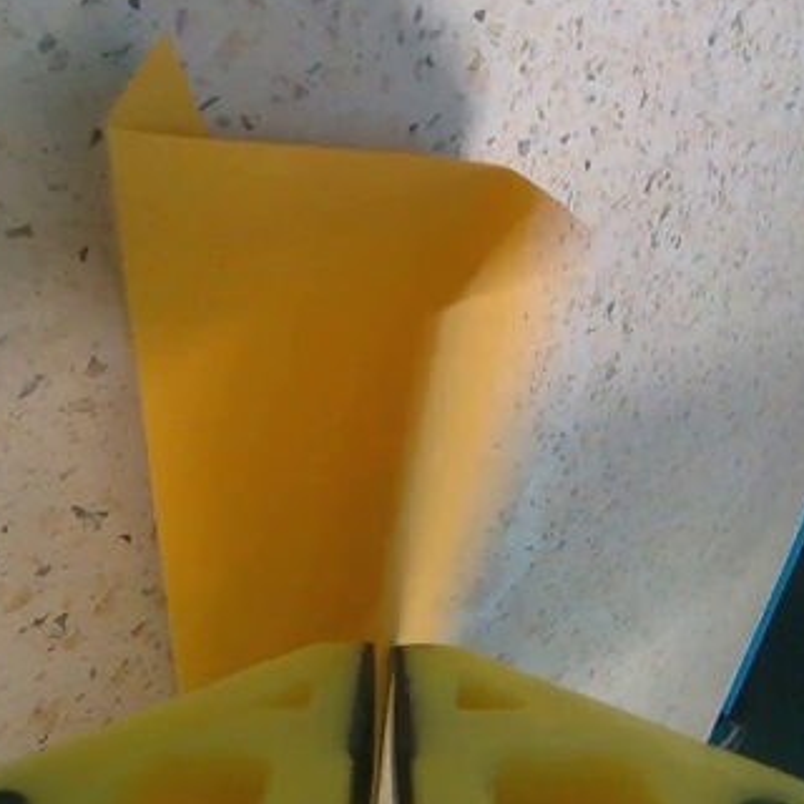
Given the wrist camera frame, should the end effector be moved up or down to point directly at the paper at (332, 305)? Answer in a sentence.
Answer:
In this camera frame, the fingers aim at the paper at (332, 305) once they move up.
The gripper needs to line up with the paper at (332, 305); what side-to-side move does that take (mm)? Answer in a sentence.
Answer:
The lateral shift required before the jaws line up with the paper at (332, 305) is 8 mm left.
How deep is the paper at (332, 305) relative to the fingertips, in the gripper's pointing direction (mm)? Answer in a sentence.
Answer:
Measured along the approach axis, the fingertips are short of the paper at (332, 305) by 63 mm.
